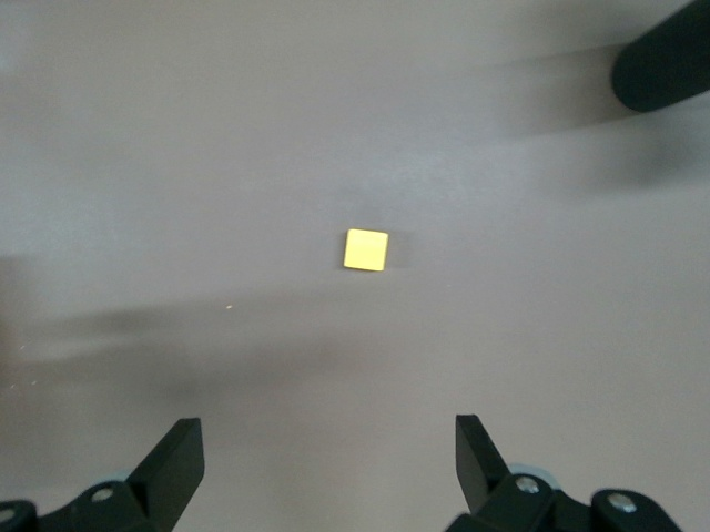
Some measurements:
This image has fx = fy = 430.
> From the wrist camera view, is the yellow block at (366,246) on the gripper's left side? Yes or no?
No
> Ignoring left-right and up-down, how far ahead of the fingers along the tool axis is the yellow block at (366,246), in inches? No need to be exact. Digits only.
16
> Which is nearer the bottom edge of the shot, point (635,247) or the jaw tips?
The jaw tips
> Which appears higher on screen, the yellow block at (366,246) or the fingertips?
The yellow block at (366,246)
